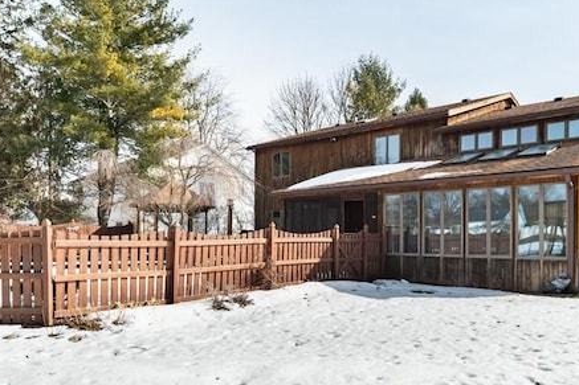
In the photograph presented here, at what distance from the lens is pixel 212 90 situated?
35.5m

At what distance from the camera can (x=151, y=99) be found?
20967 millimetres

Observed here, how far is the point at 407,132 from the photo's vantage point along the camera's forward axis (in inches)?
719

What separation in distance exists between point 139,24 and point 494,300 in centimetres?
2082

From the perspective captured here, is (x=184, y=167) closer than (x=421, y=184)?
No

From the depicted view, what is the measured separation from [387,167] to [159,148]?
10.8 meters

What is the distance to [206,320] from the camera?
7367 mm

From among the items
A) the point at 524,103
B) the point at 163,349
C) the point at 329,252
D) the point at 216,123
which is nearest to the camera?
the point at 163,349

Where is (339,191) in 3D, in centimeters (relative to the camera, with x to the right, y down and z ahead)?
(169, -4, 1476)

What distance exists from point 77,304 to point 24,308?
697 millimetres

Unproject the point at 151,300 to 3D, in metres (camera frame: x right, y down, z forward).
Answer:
(-2.44, 1.94, 8.01)

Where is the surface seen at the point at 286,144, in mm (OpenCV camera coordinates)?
(-102, -2424, 22917)

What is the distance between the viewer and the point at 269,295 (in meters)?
9.37

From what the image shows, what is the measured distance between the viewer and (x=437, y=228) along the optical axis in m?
12.6

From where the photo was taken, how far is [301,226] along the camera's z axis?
58.7ft

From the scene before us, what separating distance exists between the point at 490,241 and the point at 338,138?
1030cm

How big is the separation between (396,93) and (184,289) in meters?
31.6

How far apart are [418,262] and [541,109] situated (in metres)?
6.97

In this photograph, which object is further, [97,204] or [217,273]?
[97,204]

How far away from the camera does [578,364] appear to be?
4671 mm

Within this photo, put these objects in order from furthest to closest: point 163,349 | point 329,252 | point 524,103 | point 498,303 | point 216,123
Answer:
point 216,123, point 524,103, point 329,252, point 498,303, point 163,349

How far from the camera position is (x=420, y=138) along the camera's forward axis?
1771 cm

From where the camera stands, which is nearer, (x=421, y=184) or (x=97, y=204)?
(x=421, y=184)
